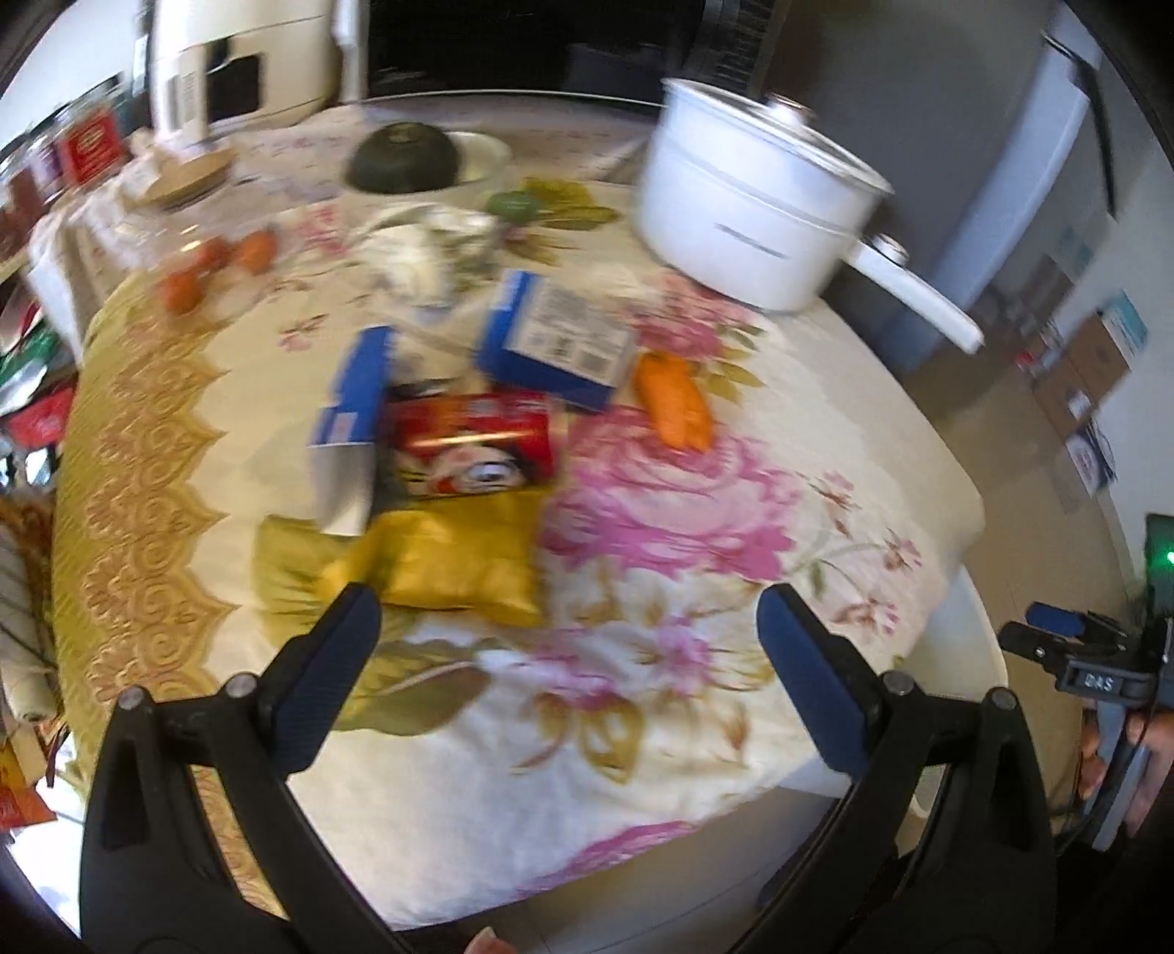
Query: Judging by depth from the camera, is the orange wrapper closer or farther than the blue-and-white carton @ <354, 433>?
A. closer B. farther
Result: B. farther
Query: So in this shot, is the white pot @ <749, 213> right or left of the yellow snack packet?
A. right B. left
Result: A. right
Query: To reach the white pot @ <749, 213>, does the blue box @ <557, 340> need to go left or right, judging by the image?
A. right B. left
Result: A. right
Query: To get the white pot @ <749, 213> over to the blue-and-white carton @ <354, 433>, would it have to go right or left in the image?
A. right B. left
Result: B. left
